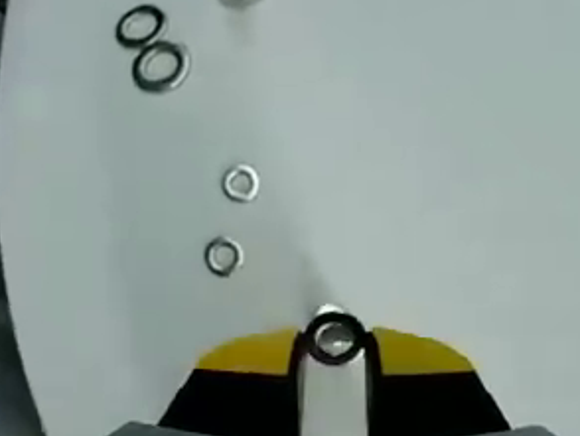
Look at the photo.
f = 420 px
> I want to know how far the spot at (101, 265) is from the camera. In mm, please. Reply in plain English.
Looks like 206 mm.
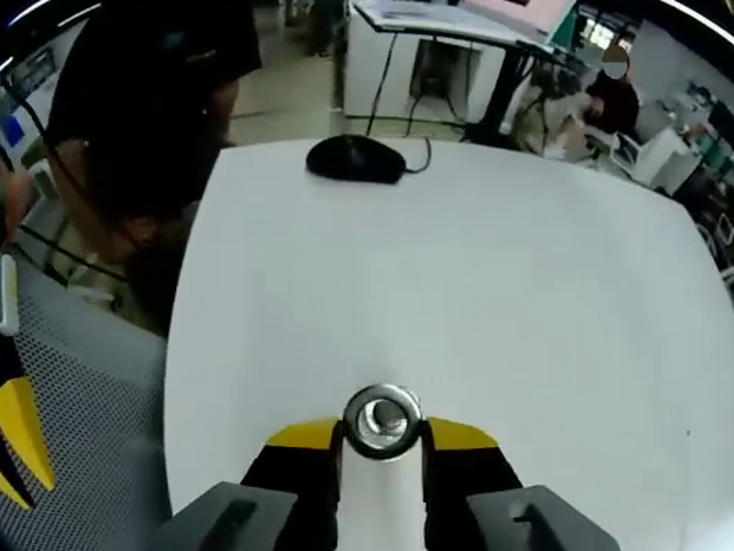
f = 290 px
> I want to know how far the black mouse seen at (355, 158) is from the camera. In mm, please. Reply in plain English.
Looks like 310 mm.
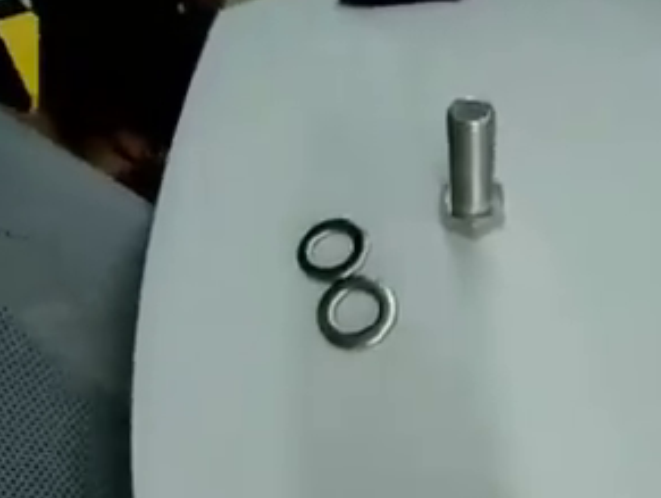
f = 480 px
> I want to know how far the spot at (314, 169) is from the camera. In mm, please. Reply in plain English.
Looks like 282 mm.
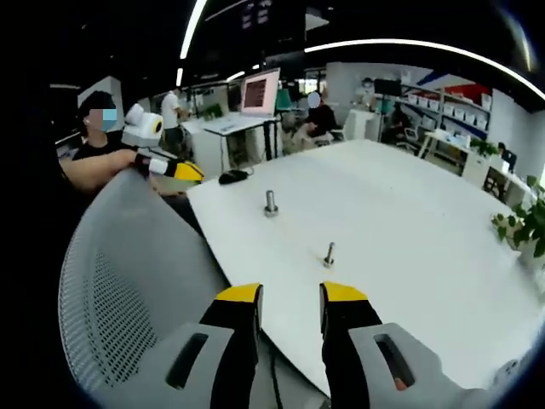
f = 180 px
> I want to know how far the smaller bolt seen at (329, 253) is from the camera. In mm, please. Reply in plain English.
Looks like 325 mm.
